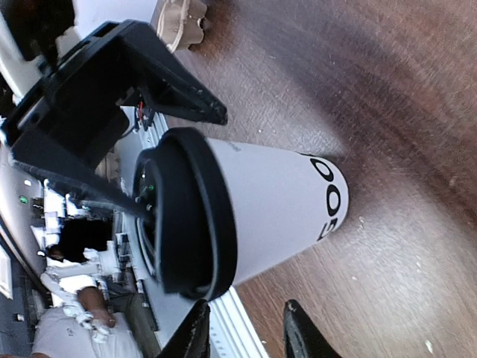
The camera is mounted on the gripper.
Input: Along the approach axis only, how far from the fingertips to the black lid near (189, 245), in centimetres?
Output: Approximately 1.0 centimetres.
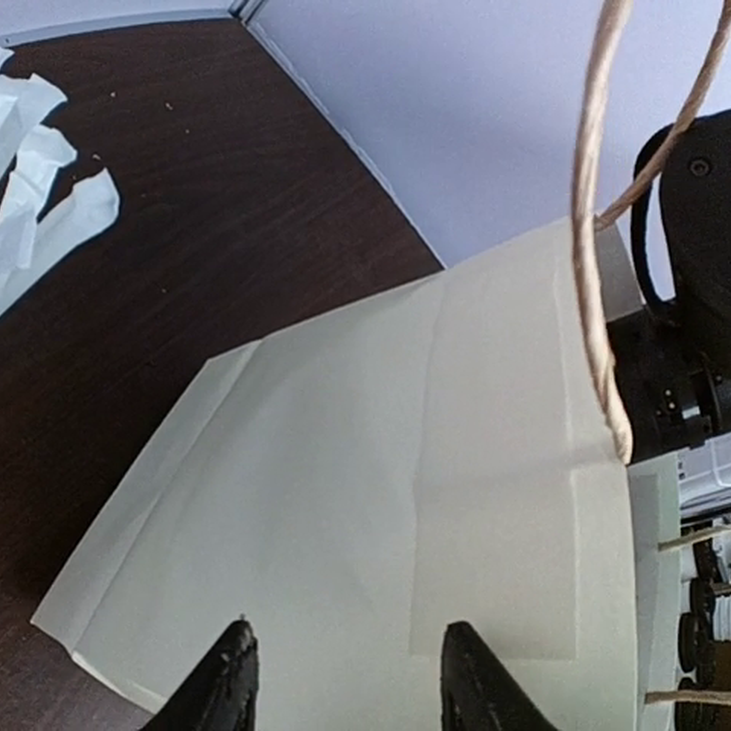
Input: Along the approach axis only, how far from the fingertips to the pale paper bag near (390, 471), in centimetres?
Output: Approximately 6.5 centimetres.
